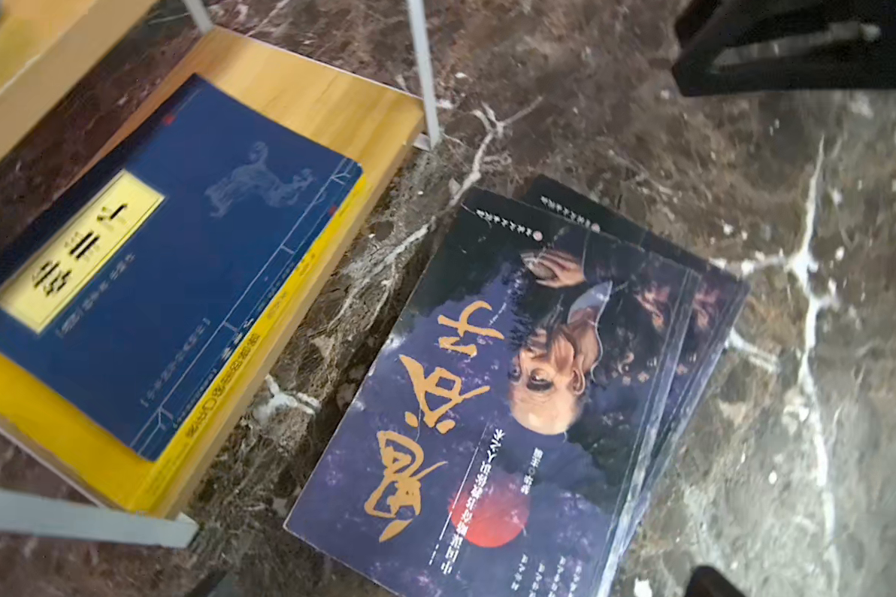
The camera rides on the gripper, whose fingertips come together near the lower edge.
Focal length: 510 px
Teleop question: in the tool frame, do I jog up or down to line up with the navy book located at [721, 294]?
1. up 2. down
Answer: 2
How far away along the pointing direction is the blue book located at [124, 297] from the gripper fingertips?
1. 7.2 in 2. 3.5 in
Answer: 1
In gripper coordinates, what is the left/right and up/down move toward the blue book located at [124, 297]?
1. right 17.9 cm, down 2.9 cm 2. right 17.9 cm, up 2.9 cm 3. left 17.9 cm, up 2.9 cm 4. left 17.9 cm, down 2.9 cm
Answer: 4
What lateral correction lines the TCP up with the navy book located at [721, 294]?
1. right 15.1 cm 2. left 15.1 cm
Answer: 1
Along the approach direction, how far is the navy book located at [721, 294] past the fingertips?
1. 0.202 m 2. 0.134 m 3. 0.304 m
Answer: 1
